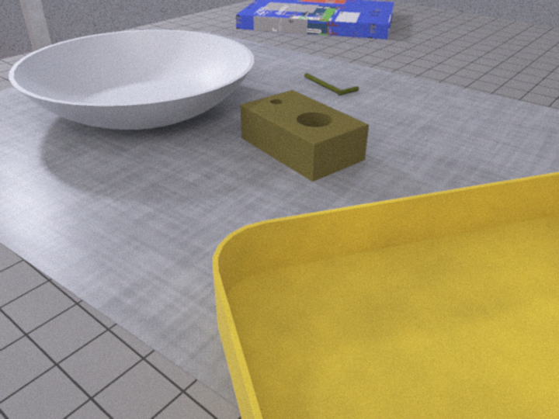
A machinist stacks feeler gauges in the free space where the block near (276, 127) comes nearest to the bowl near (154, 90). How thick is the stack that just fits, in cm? 1.5
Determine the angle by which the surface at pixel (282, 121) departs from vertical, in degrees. 89
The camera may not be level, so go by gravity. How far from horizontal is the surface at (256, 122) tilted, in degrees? 90
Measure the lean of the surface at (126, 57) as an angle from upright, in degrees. 48
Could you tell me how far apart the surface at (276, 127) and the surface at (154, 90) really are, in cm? 15.2
